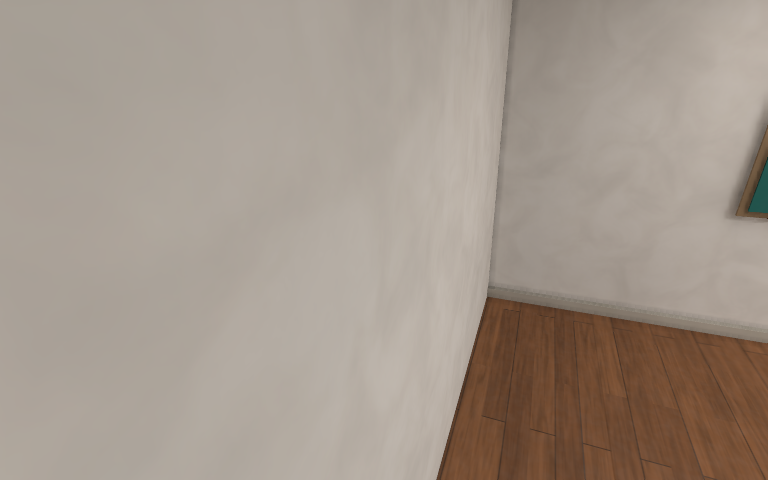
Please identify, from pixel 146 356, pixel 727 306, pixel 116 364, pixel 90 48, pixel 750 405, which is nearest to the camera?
pixel 90 48

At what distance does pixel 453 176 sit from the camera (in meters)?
1.514

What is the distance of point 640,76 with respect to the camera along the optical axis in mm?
2564

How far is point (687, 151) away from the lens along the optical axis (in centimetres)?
263.4

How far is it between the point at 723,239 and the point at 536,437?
197.2 centimetres

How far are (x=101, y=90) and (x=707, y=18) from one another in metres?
3.205

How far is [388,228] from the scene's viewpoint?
0.896 metres

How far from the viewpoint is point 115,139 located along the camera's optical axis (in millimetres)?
299

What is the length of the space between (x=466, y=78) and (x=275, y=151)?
4.091 feet

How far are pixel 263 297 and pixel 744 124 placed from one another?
3.234 m

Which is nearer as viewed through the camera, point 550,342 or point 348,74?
point 348,74

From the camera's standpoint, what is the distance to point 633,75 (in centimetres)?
257.6

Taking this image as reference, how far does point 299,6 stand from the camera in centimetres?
49.1

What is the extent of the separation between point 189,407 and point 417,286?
0.858 metres

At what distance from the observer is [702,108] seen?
2.513 metres

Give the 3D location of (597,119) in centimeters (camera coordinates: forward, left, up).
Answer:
(275.0, -150.4, 84.9)

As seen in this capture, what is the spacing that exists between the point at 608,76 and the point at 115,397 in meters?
3.135

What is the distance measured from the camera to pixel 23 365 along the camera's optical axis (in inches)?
10.28

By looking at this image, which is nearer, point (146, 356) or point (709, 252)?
point (146, 356)

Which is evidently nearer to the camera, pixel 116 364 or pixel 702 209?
pixel 116 364

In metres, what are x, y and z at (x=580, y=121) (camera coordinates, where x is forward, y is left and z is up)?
(2.793, -1.406, 0.848)

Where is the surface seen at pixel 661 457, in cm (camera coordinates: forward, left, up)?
(210.7, -149.8, -117.4)

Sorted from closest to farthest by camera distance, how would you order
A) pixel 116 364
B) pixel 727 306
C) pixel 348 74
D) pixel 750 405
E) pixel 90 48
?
pixel 90 48
pixel 116 364
pixel 348 74
pixel 750 405
pixel 727 306
